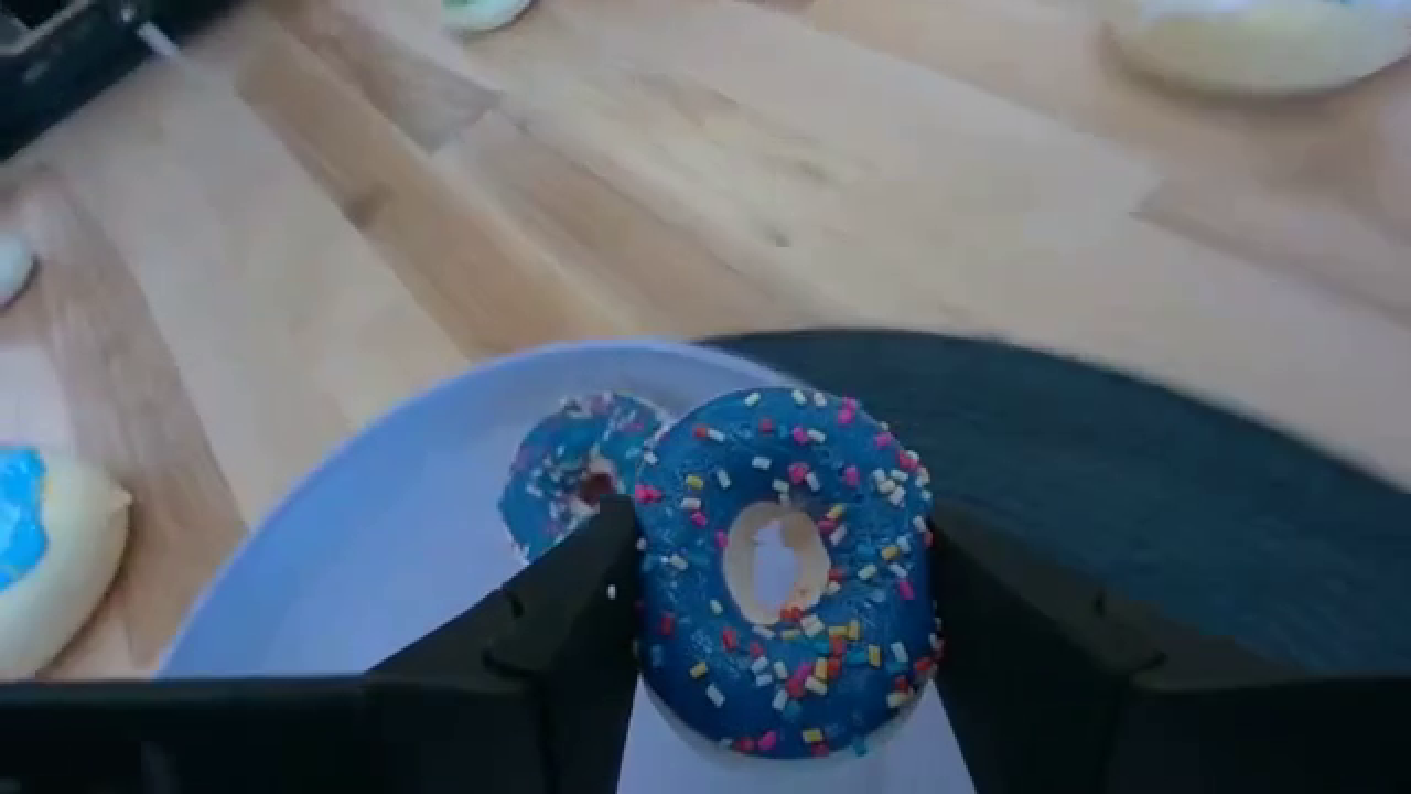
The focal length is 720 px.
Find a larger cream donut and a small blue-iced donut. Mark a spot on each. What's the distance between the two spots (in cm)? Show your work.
Larger cream donut: pixel (60, 499), depth ~ 21.8 cm
Small blue-iced donut: pixel (785, 676), depth ~ 8.1 cm
Gap across the image ~ 20.7 cm
Depth gap = 21.8 - 8.1 = 13.7 cm
Distance = sqrt(gap across the image**2 + depth gap**2) = sqrt(20.7**2 + 13.7**2) = 24.8 cm
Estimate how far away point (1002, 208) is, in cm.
19.9
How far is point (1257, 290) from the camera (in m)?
0.17
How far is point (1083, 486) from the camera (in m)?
0.15
